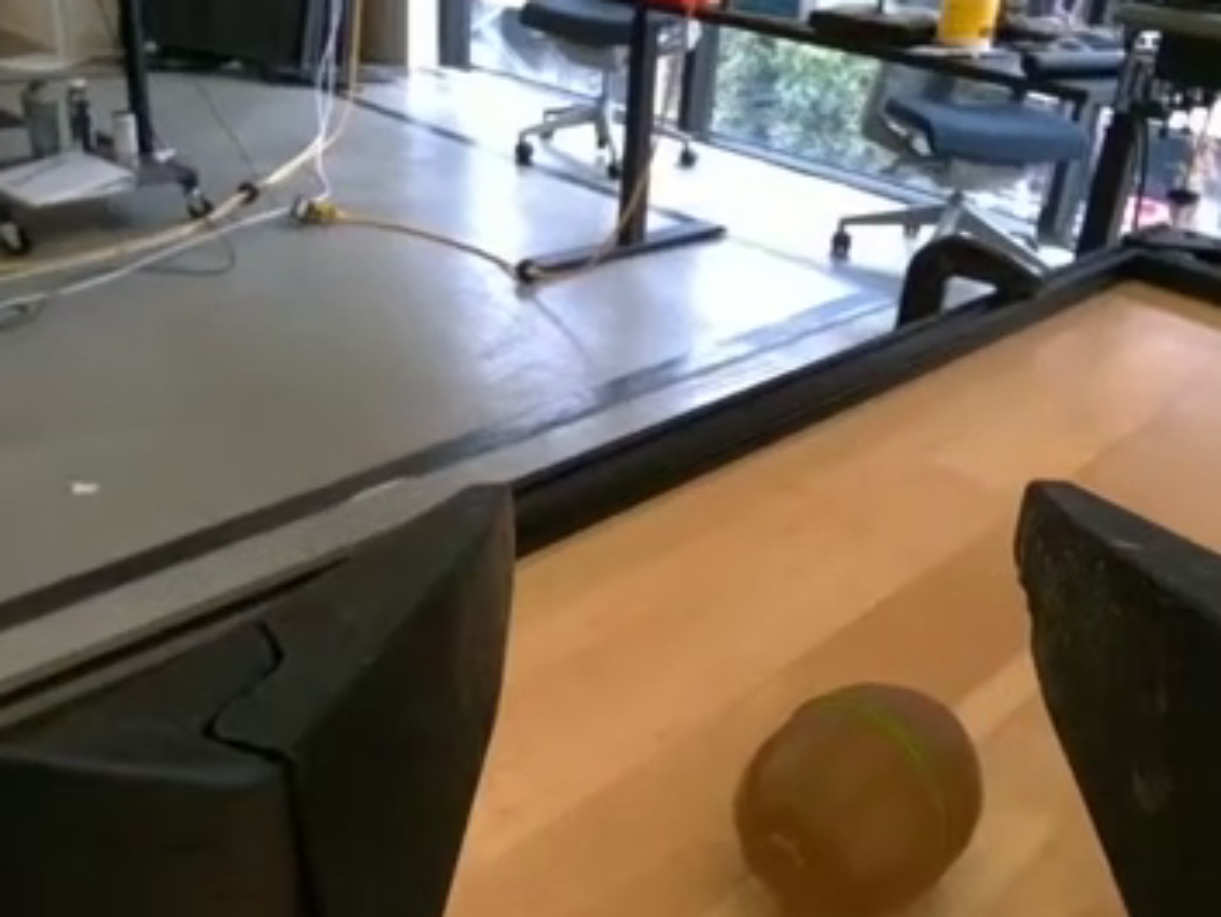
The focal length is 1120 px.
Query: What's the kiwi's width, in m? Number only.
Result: 0.063
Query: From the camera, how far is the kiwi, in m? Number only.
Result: 0.262
